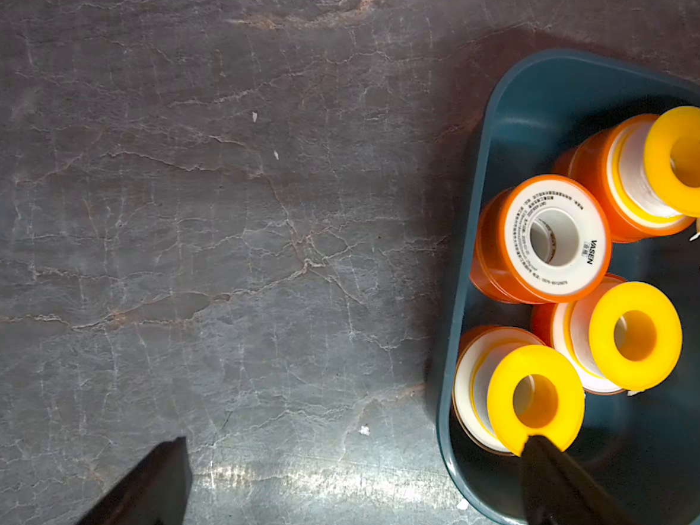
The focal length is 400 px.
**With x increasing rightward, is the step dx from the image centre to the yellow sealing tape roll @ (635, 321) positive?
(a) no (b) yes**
(b) yes

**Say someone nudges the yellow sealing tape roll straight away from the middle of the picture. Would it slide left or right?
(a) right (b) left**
(a) right

